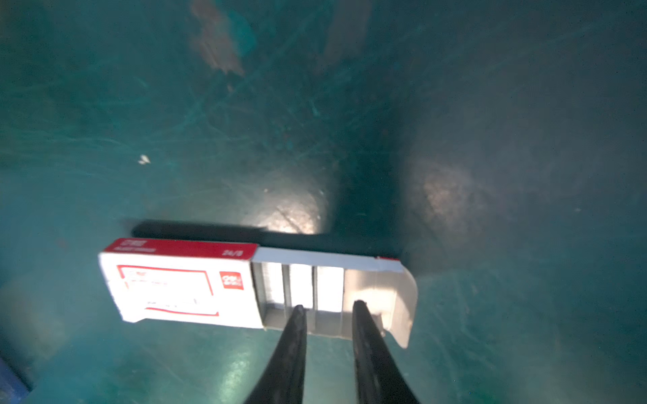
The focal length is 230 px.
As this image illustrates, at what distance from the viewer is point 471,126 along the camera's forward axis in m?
0.070

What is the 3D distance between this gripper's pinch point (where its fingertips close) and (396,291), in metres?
0.033

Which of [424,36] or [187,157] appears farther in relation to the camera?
[187,157]

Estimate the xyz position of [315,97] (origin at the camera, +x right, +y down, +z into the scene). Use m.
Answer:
(-0.003, -0.026, 0.073)

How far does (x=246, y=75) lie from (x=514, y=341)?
0.500 feet

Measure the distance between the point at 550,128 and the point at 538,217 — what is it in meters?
0.030

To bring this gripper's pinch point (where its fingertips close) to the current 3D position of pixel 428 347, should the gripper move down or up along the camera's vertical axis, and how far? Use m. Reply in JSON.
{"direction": "down", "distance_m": 0.025}

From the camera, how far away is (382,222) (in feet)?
0.287

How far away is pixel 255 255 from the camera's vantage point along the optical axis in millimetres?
95

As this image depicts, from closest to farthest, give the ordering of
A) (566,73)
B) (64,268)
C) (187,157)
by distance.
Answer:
(566,73) < (187,157) < (64,268)

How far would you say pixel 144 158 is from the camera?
3.57 inches

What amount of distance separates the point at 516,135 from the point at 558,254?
0.049 metres

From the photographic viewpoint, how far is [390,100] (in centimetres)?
7.0

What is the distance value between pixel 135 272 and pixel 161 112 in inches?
2.68

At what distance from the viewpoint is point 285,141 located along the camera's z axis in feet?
0.262

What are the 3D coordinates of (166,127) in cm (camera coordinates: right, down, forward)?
(-5.9, -2.0, 8.4)

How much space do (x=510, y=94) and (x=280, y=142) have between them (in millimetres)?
72

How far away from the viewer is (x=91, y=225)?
0.362 feet

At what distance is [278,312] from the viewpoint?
0.109 metres

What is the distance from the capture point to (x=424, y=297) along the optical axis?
100 millimetres

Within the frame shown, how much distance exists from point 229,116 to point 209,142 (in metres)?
0.013

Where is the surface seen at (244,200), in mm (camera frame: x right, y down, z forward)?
(-33, 6, 92)

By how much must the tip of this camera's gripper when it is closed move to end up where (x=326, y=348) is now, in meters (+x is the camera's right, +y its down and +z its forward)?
(0.001, 0.033, 0.029)

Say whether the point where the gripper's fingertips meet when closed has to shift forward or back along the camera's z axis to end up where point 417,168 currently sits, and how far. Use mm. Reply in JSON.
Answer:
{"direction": "back", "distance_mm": 17}

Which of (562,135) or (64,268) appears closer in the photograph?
(562,135)

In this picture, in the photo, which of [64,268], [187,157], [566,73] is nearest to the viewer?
[566,73]

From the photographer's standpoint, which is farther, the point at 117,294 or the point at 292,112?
the point at 117,294
